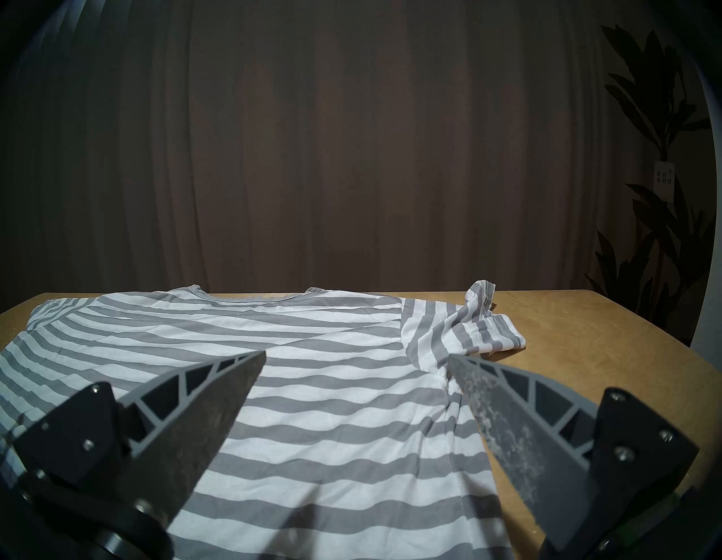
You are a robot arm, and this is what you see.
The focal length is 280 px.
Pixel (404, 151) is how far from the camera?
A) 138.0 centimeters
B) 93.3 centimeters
B
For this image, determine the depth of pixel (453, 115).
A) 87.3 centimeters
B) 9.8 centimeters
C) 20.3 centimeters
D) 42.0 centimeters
A
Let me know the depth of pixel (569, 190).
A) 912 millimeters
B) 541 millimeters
A
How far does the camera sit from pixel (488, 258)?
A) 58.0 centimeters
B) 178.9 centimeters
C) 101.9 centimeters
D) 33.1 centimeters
C
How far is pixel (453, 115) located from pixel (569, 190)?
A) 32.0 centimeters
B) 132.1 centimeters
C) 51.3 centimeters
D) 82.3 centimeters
C
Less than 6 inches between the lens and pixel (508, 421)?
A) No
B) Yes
B
